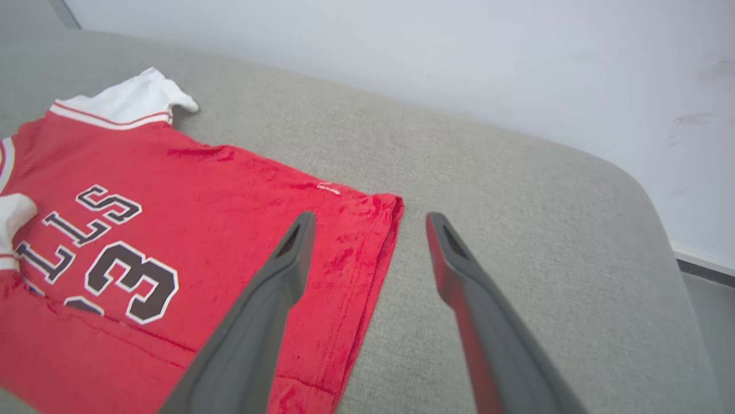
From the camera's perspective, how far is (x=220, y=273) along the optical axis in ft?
0.760

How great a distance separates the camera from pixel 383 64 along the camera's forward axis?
21.34 inches

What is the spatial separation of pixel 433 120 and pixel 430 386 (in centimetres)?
31.6

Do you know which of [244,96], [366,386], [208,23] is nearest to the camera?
[366,386]

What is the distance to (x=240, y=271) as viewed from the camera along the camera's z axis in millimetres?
234

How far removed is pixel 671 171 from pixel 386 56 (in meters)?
0.585

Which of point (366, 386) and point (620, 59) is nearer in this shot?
point (366, 386)

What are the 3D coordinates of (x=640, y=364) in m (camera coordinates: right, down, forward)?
(0.231, 0.136, 0.222)

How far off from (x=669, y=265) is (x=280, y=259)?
0.413 meters

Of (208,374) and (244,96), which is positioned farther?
(244,96)

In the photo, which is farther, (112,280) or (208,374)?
(112,280)

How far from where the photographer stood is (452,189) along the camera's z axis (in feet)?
1.007

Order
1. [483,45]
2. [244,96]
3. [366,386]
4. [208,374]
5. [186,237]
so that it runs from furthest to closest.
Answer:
[483,45] → [244,96] → [186,237] → [366,386] → [208,374]

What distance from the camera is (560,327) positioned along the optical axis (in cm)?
23.2

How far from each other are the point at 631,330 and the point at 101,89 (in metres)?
0.673

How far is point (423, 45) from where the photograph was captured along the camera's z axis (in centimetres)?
49.3

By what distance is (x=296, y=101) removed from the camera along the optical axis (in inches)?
15.15

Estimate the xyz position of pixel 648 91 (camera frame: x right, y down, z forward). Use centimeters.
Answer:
(45.4, -17.9, 42.8)

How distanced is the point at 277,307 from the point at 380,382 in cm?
16.8

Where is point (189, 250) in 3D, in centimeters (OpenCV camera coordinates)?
(-15.2, 4.1, 24.1)

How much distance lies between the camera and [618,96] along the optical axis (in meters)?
0.449

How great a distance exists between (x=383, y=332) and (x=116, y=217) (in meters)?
0.262

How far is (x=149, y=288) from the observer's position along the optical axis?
221 millimetres
